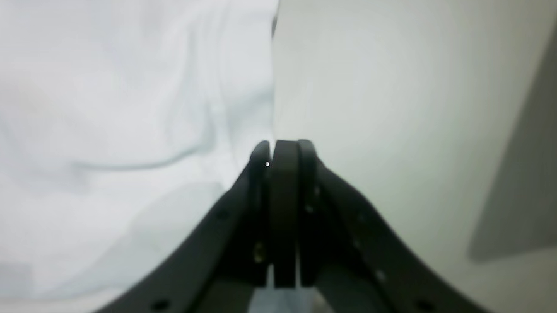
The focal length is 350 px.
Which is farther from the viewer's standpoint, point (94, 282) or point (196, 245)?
point (94, 282)

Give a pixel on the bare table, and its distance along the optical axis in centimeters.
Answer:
(445, 114), 18.3 centimeters

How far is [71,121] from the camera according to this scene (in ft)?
0.518

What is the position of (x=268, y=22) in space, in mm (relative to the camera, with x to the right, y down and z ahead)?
(-4, -63, 170)

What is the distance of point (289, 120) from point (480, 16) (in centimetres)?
12.2

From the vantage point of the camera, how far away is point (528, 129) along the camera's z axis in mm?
191

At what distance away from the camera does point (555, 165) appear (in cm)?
19.4

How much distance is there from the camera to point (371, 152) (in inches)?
6.98

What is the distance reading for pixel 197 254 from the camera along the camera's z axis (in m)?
0.073

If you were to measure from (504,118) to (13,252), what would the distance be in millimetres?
251

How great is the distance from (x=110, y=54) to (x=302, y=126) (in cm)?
8.9

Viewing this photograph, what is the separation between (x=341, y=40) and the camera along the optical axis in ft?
0.574

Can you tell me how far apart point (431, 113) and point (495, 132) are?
0.043m

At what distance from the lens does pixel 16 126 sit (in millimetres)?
155

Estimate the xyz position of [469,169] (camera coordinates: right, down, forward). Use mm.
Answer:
(108, 7, 185)

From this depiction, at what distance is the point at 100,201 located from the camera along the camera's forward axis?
0.159 m

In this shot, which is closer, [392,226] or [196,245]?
[196,245]

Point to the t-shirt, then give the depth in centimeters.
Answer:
[67, 114], 15.8 centimeters
